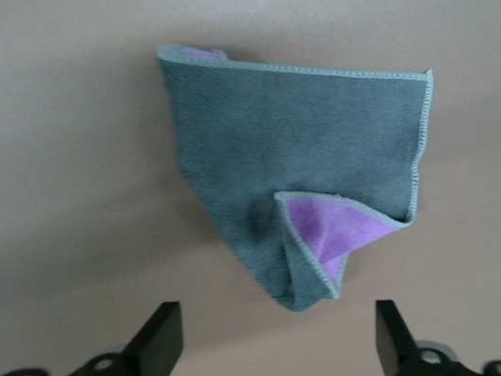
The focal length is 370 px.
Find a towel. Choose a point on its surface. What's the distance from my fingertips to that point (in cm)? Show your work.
Where the fingertips would meet: at (279, 308), depth ≈ 16.4 cm
Towel: at (298, 158), depth ≈ 26.2 cm
Ahead = object depth - fingertip depth = 26.2 - 16.4 = 9.8 cm
Right of the fingertips ≈ 0.7 cm
Down from the fingertips ≈ -7.1 cm
Total distance = √(ahead² + right² + down²) = √(9.8² + 0.7² + (-7.1)²) = 12.1 cm
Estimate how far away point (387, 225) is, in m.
0.277
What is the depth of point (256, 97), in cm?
24.5
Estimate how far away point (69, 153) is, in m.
0.246
